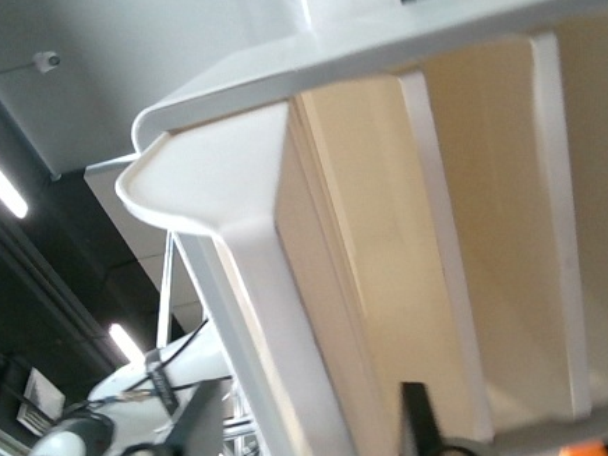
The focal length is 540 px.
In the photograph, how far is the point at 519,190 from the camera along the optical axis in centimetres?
31.4

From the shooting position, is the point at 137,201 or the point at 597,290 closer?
the point at 137,201

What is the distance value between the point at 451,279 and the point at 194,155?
162mm

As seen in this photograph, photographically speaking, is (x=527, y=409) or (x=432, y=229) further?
(x=527, y=409)

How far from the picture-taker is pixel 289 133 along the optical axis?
231 millimetres

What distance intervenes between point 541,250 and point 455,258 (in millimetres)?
66

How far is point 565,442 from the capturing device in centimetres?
34.7

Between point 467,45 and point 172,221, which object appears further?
point 467,45

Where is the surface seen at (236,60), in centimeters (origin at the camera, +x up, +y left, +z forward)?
(11.8, 4.7, 38.3)

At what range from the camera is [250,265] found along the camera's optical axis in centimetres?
13.7

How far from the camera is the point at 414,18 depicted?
1.031 feet

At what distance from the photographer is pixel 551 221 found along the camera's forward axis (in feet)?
0.977

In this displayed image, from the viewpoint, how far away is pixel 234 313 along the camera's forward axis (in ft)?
0.827

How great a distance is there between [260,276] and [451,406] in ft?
0.890

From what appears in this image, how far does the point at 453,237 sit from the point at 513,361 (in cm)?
13.4

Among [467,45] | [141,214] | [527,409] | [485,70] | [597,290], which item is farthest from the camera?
[527,409]

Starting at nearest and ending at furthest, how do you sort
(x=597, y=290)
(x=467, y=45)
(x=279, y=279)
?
(x=279, y=279)
(x=467, y=45)
(x=597, y=290)

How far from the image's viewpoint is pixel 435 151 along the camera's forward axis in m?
0.272

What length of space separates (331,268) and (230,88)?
10.1 cm

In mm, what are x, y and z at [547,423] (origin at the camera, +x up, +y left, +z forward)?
(-133, -166, 356)

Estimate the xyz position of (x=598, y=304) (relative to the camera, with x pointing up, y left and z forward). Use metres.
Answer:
(-0.051, -0.195, 0.343)

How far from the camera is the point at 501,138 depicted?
301mm

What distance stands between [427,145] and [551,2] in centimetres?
8.7
